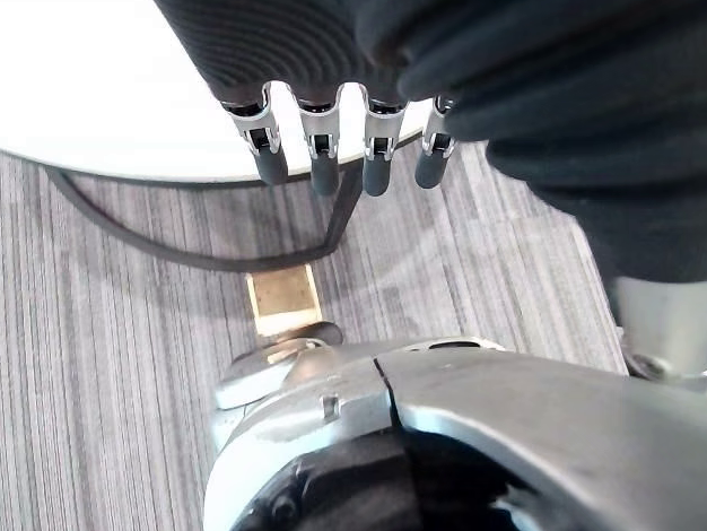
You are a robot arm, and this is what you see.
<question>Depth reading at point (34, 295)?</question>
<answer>about 61.0 centimetres</answer>
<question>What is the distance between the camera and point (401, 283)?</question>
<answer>about 65.7 centimetres</answer>
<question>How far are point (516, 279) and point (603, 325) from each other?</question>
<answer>about 19.3 centimetres</answer>
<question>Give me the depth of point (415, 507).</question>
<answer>about 9.2 centimetres</answer>
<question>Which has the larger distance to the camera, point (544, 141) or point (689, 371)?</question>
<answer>point (689, 371)</answer>
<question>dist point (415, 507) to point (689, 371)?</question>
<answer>about 9.3 centimetres</answer>
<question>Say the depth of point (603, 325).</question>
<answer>about 66.4 centimetres</answer>
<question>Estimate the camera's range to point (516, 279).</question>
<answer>about 67.3 centimetres</answer>
